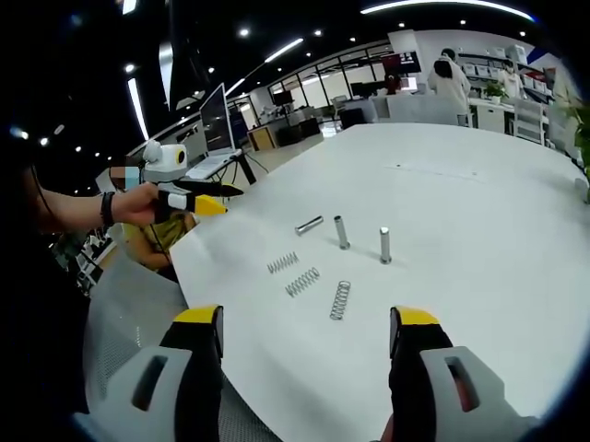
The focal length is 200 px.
Work out how far the surface at (182, 347) is from the camera's viewpoint.
=> 0.082m
Which is the closer of the two, the surface at (413, 97) or the surface at (250, 280)?
=> The surface at (250, 280)
The surface at (255, 123) vs the surface at (459, 190), which is nearer the lens?
=> The surface at (459, 190)
The surface at (200, 202) is how far from the camera?
=> 0.238m
Quick one: depth of the surface at (289, 138)?
=> 4.740m
